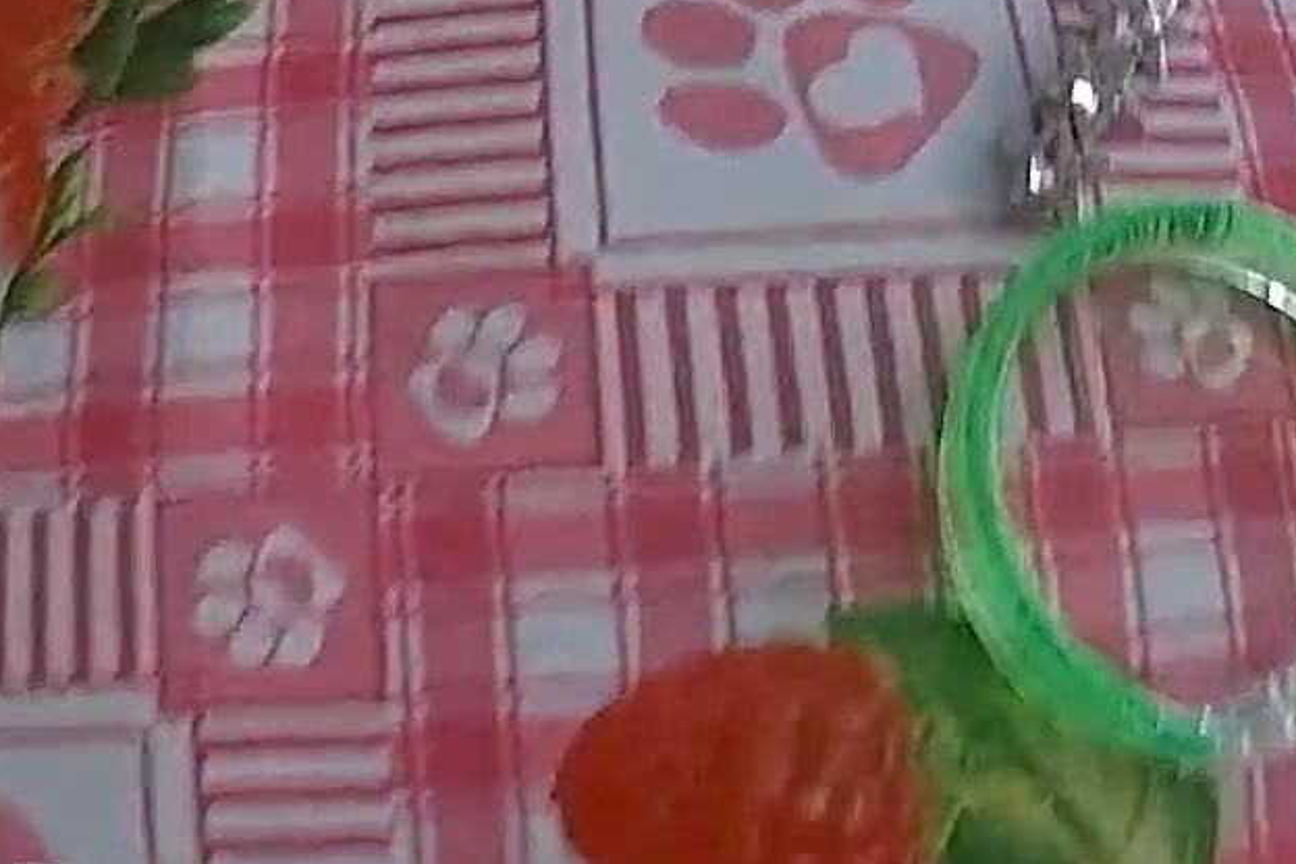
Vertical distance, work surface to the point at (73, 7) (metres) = 0.00
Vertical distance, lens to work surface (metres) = 0.16
